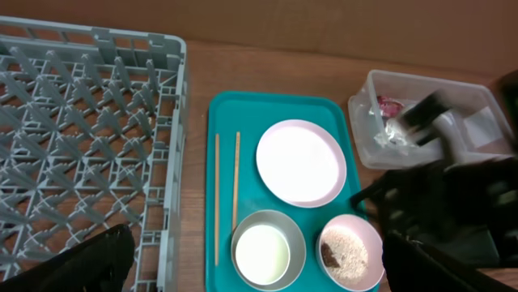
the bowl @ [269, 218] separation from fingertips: 36.1 centimetres.
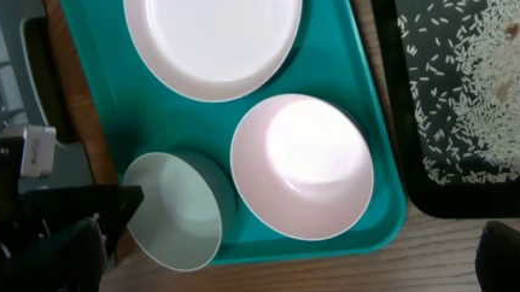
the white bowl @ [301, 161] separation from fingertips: 25.7 centimetres.
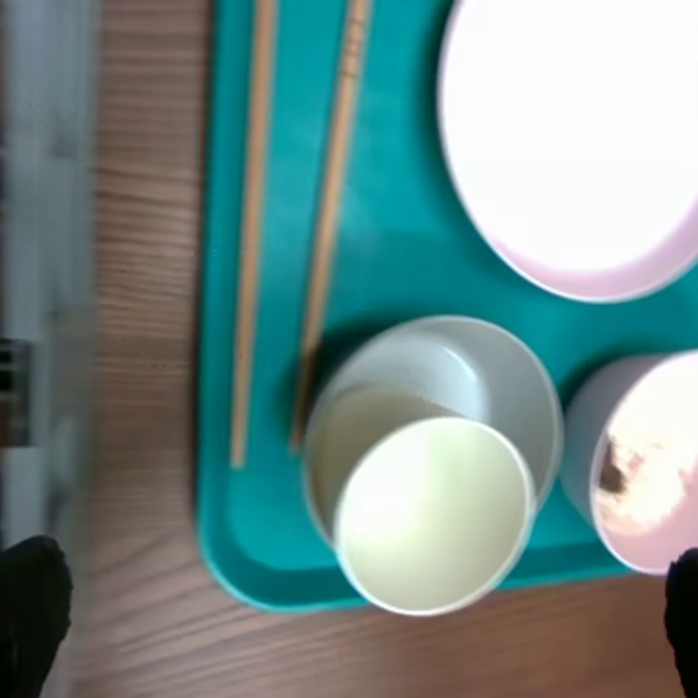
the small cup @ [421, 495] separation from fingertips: 13.8 centimetres.
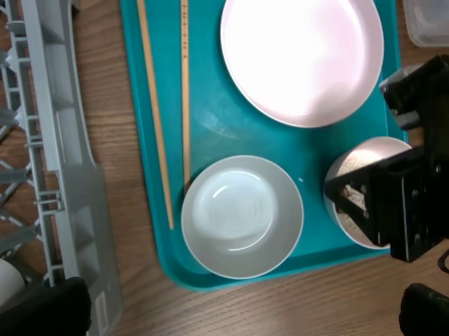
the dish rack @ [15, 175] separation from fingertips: 27.7 centimetres.
